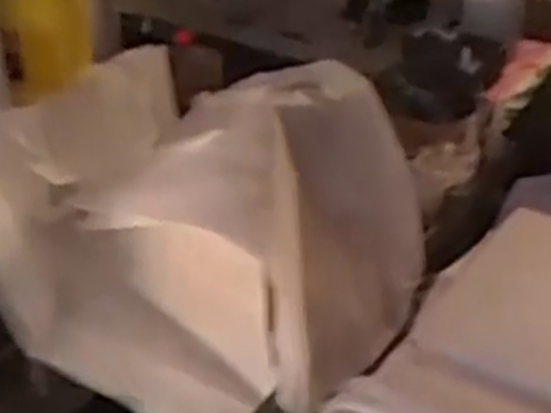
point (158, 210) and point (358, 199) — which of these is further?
point (358, 199)

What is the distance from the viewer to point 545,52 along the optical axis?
4.698 feet

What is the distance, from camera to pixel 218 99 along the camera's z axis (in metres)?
1.074

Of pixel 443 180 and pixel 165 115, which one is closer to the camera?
pixel 165 115

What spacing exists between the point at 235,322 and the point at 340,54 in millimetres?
766

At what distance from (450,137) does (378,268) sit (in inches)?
10.27

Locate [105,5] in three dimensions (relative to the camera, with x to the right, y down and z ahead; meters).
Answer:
(-0.259, -0.306, 1.592)

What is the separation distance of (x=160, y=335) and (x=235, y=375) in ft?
0.262

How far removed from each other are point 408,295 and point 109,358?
314 mm

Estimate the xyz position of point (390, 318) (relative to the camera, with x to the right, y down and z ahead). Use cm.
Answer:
(11.7, 11.4, 106.2)

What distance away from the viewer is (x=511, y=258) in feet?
3.709

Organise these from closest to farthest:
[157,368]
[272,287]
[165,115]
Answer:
[272,287] → [157,368] → [165,115]

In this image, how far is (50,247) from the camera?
958 millimetres

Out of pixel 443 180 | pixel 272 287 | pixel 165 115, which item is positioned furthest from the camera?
pixel 443 180

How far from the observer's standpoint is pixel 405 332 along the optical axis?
1.076 m

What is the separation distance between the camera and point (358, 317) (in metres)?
1.016

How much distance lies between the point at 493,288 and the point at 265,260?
341mm

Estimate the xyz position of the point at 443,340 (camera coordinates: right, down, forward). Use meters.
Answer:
(0.166, 0.132, 1.031)

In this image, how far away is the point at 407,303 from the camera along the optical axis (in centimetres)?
107.5

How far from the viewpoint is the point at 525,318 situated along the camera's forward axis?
1.067 meters

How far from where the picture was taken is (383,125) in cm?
108.6

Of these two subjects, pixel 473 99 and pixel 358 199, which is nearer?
pixel 358 199

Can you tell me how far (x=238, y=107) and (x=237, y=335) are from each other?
23.9 centimetres
